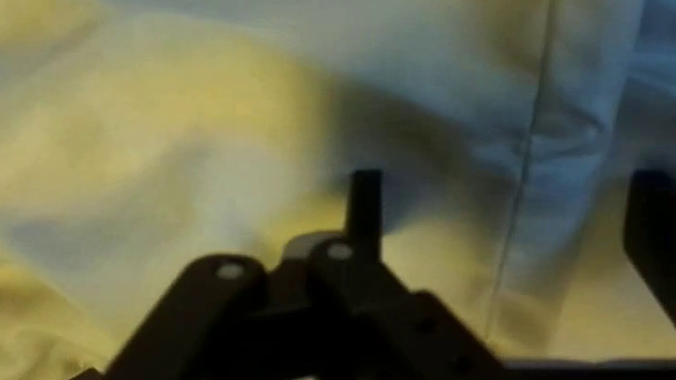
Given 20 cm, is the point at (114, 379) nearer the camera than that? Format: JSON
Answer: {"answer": true}
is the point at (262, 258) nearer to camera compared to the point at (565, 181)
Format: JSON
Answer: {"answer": false}
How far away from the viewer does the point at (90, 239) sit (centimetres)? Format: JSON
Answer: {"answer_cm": 20.8}
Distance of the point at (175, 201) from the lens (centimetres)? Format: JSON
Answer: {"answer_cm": 19.4}
